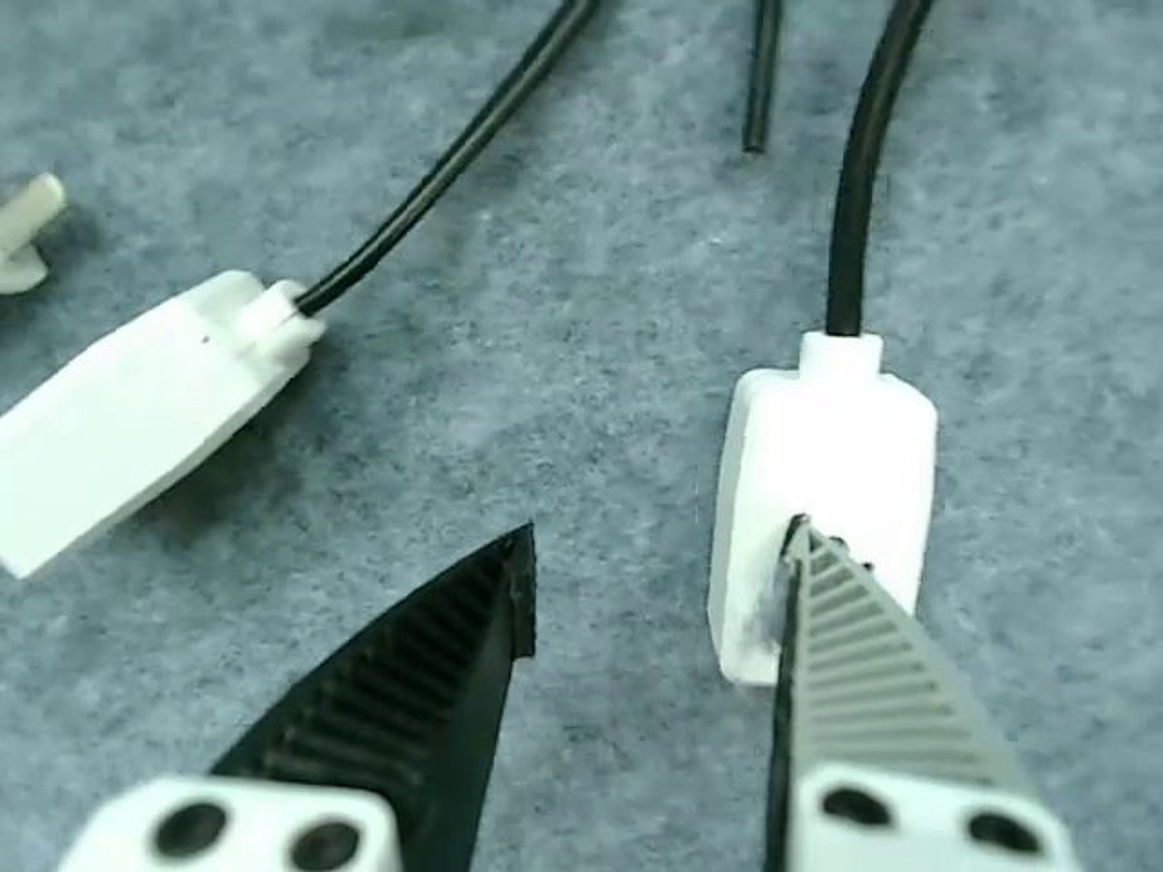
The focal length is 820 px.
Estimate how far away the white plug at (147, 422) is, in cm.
10.8
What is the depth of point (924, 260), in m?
0.126
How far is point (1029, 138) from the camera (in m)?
0.120
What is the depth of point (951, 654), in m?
0.150
